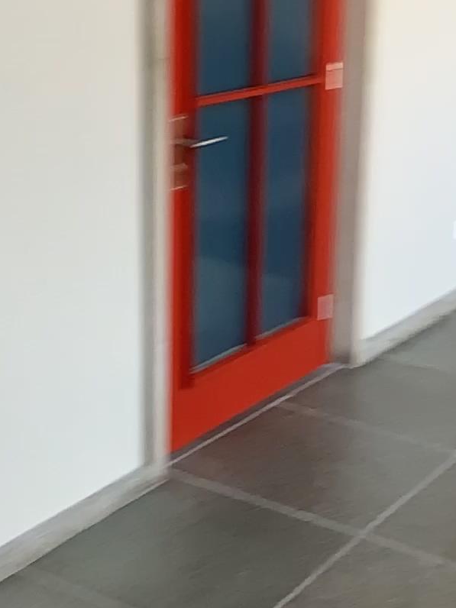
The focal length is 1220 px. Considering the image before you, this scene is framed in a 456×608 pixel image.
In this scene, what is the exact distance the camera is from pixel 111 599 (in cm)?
301

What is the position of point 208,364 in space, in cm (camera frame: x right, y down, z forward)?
(-6, 19, 396)

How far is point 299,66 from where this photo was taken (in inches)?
171

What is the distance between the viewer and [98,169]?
10.5 feet

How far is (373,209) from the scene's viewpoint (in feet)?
15.0

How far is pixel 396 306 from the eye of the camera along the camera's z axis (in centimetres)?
486

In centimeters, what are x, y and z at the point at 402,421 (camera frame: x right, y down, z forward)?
(59, 40, 414)

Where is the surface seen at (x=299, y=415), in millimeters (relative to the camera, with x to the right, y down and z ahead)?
(243, 377, 4140)

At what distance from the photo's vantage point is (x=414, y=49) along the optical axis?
4.53 m

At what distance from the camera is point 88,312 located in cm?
326

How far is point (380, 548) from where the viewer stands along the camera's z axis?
3302 millimetres

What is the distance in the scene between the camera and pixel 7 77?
9.30 feet
